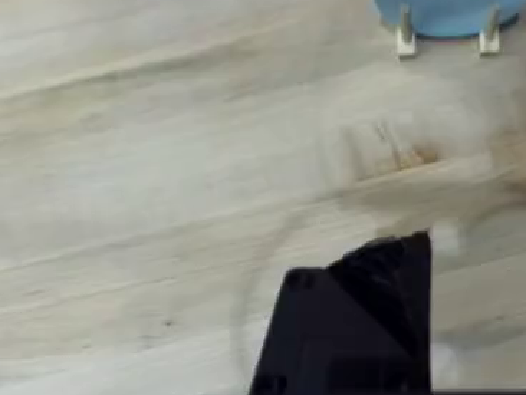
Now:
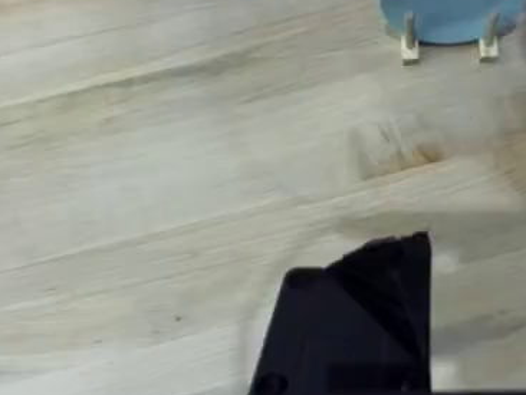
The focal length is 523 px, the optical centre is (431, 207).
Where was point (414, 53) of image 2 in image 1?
[411, 48]
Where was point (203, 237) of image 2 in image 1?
[193, 240]
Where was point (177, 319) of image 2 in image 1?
[168, 324]
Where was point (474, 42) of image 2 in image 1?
[475, 36]
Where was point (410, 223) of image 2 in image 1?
[409, 224]
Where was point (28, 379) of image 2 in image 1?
[16, 385]
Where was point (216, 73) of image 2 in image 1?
[204, 68]
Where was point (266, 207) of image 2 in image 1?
[258, 209]
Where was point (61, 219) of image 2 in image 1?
[45, 220]
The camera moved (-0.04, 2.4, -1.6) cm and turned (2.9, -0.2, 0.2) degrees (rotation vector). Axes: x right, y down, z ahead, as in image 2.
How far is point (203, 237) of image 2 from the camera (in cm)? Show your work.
In image 1: (193, 240)
Lens distortion: small
Corrected for the turn = (193, 240) rotated by (-2.9, 0.2, -0.2) degrees = (194, 267)
Shift in y = 267 - 237 = 30 px
Pixels from centre = 267 - 207 = 60 px
Depth = (focal length × move down - pixels from centre × move ahead) / shift = (523 × 2.4 - 60 × (-1.6)) / 30 = (1255.2 - (-96)) / 30 = 1351.2 / 30 = 45.0 cm
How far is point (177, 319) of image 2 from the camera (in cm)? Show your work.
In image 1: (168, 324)
Lens distortion: small
Corrected for the turn = (168, 324) rotated by (-2.9, 0.2, -0.2) degrees = (167, 353)
Shift in y = 353 - 319 = 34 px
Pixels from centre = 353 - 207 = 146 px
Depth = (focal length × move down - pixels from centre × move ahead) / shift = (523 × 2.4 - 146 × (-1.6)) / 34 = (1255.2 - (-233.6)) / 34 = 1488.8 / 34 = 43.8 cm
